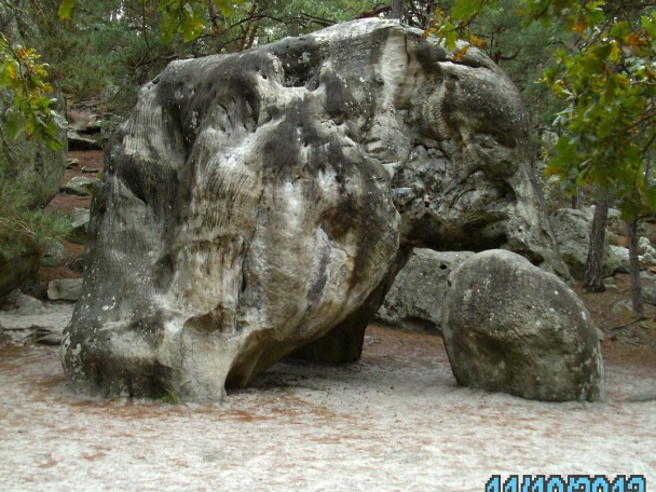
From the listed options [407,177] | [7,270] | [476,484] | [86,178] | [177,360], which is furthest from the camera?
[86,178]

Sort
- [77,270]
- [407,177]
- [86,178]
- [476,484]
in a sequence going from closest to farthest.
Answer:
[476,484]
[407,177]
[77,270]
[86,178]

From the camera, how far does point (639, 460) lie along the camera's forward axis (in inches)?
205

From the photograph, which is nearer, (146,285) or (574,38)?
(146,285)

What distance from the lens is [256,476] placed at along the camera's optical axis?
4.75 m

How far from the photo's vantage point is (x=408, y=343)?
1172 centimetres

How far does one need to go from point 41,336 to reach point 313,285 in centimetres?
457

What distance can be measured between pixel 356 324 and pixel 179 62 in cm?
367

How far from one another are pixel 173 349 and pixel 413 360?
4.24 metres

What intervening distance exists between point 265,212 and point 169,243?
0.96 m

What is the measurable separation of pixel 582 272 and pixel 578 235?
3.13 feet

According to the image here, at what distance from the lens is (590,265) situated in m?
15.8

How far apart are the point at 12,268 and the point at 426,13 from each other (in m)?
9.06

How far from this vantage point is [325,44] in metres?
8.20

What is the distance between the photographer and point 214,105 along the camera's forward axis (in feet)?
24.7

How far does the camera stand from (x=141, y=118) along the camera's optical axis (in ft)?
26.7

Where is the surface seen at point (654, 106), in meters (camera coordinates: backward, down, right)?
(-4.26, -0.74, 1.72)

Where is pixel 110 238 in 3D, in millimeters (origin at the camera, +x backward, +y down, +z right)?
(-7608, -68, -2110)

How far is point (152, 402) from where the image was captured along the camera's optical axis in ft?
22.0

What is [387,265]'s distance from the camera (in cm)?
755

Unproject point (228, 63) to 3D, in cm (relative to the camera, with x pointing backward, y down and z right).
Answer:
(-784, -182, -99)

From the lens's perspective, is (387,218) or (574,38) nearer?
(387,218)

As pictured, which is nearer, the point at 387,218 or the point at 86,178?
the point at 387,218
